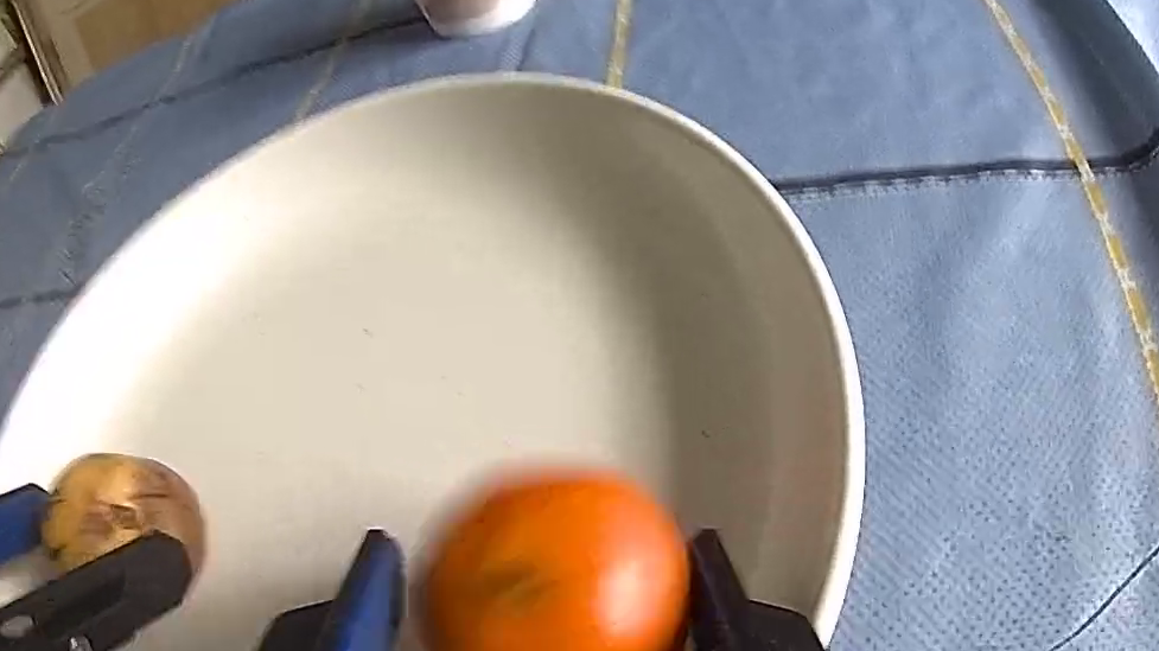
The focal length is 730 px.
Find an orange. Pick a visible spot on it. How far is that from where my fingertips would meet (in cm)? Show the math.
Where the fingertips would meet: at (552, 565), depth ≈ 12.9 cm
Orange: at (556, 585), depth ≈ 9.8 cm
Ahead = object depth - fingertip depth = 9.8 - 12.9 = -3.1 cm
Right of the fingertips ≈ 0.0 cm
Down from the fingertips ≈ -0.6 cm
Distance = sqrt(ahead^2 + right^2 + down^2) = sqrt((-3.1)^2 + 0.0^2 + (-0.6)^2) = 3.2 cm
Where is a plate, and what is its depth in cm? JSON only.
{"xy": [438, 286], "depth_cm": 21.6}
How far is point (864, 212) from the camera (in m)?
0.19
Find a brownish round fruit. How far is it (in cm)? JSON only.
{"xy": [109, 499], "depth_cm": 16.5}
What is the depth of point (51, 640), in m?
0.10
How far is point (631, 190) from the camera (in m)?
0.19
